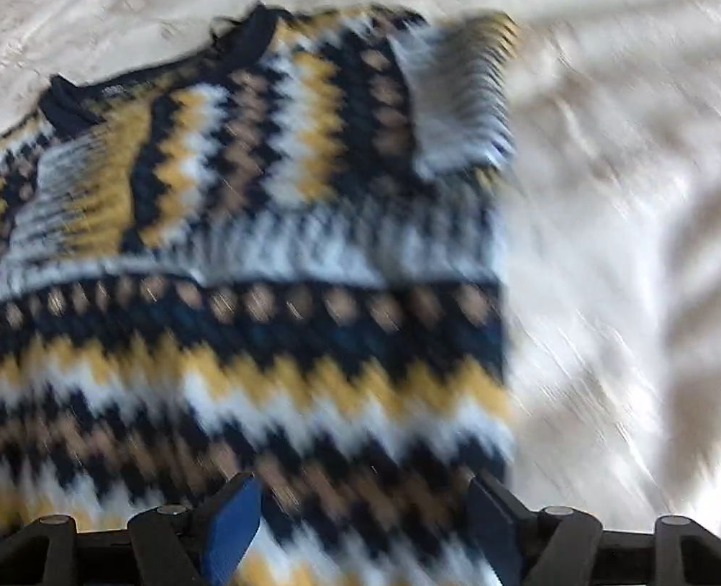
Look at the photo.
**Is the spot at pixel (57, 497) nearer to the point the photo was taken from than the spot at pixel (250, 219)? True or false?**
True

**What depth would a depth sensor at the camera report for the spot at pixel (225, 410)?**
189 millimeters

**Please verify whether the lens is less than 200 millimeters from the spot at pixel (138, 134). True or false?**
False

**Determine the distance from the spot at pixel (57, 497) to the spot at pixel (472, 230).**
197 millimeters

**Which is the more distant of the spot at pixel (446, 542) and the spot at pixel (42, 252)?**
The spot at pixel (42, 252)

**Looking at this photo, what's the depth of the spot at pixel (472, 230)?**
198 millimeters

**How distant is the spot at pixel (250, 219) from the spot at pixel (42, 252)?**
126 millimeters

